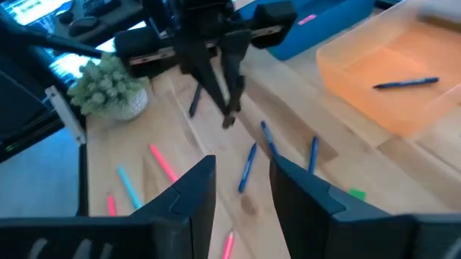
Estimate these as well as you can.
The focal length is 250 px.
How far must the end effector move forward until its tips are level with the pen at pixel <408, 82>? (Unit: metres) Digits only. 0.300
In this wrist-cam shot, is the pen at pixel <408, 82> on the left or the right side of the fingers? right
